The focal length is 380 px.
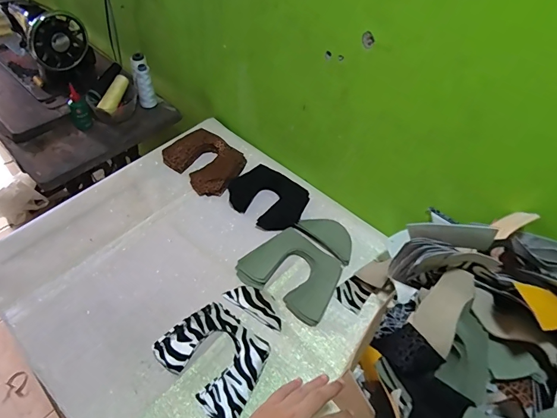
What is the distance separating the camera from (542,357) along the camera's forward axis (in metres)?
0.487

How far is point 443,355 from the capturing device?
491 mm

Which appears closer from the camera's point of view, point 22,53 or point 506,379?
point 506,379

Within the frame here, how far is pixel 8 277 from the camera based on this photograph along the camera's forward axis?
62.3 cm

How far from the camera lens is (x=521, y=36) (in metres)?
0.462

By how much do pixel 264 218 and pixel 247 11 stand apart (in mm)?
390

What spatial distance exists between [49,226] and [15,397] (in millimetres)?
780

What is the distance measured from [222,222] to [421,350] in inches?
15.99

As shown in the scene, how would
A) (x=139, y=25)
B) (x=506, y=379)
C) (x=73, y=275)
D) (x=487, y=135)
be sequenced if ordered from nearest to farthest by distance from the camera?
(x=506, y=379)
(x=487, y=135)
(x=73, y=275)
(x=139, y=25)

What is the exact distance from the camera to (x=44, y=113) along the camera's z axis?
0.874 meters

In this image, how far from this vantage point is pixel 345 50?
0.602m

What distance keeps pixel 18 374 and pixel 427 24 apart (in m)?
1.423

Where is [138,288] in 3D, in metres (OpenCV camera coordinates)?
(-0.250, 0.139, 0.650)

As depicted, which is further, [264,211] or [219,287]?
[264,211]

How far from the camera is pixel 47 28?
2.578ft

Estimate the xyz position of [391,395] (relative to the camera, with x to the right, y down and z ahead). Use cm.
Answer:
(13.1, 22.2, 49.1)

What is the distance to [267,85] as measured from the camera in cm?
76.8

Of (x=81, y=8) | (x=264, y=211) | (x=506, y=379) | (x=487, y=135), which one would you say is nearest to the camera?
(x=506, y=379)

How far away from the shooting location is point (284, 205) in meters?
0.767

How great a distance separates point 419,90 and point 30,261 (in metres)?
0.709

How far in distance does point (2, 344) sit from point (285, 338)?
1.137 metres

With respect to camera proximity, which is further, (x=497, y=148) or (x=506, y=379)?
(x=497, y=148)

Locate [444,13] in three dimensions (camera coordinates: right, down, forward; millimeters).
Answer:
(201, -242, 489)
